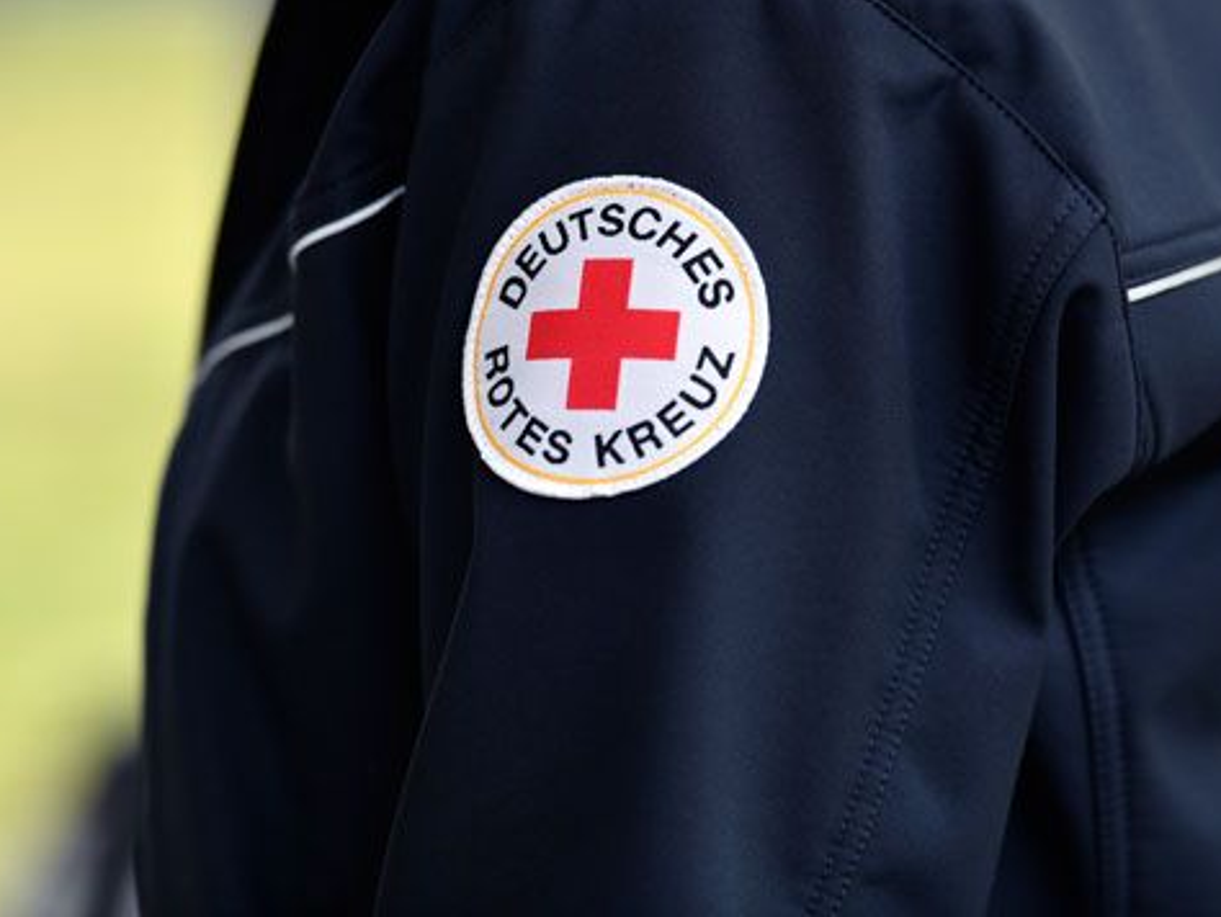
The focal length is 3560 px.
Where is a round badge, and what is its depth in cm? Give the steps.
Location: (611, 338)
Edge pixels: (513, 482), (704, 202)
Apparent size = √((704 - 513)² + (482 - 202)²) = 339 px
Physical size ≈ 7.8 cm
Distance = focal length · physical size / apparent size = 3560 · 7.8 / 339 = 81.9 cm
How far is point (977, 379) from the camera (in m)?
0.818
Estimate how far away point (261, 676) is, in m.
0.928
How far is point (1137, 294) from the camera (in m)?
0.842
